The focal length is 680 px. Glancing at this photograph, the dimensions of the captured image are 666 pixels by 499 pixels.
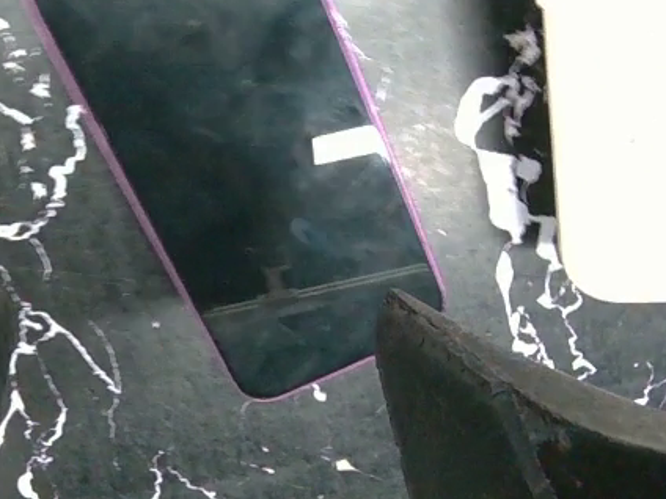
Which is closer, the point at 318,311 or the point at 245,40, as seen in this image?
the point at 245,40

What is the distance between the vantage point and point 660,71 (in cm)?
17.7

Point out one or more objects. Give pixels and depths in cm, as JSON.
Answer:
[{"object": "purple-rimmed phone", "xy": [241, 138], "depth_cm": 18.9}]

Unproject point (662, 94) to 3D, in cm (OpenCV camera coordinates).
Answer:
(7.8, -3.8, 17.9)

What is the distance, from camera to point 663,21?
0.17 m

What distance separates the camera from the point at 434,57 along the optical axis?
19.7 centimetres

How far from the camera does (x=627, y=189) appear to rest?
0.615 ft

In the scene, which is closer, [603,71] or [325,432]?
[603,71]

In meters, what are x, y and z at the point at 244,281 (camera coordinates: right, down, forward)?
(-0.027, 0.010, 0.204)

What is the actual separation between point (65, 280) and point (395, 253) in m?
0.10

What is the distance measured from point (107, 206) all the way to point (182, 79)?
0.04 m

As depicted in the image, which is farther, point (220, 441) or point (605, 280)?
point (220, 441)

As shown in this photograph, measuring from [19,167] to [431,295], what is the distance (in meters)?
0.13

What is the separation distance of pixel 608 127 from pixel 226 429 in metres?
0.14

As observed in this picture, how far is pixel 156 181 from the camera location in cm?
18.9

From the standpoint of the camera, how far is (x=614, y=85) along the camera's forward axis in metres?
0.18

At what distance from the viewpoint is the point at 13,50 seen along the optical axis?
6.68 inches

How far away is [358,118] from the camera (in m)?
0.20
